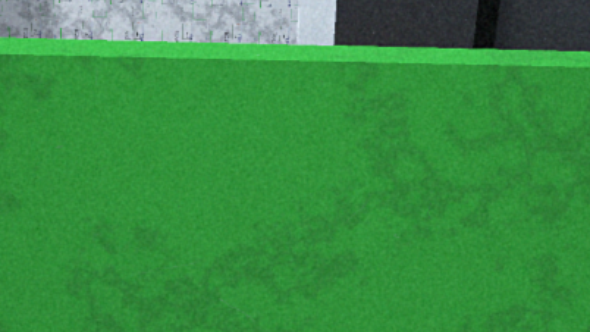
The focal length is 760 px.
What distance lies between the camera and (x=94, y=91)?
23.4 centimetres

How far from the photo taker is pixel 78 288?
261 millimetres

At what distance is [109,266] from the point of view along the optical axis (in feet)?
0.849

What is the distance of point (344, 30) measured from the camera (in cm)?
105.5

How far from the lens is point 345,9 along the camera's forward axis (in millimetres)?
1043

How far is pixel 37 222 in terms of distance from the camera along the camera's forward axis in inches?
9.84

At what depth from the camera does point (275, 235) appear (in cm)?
26.0
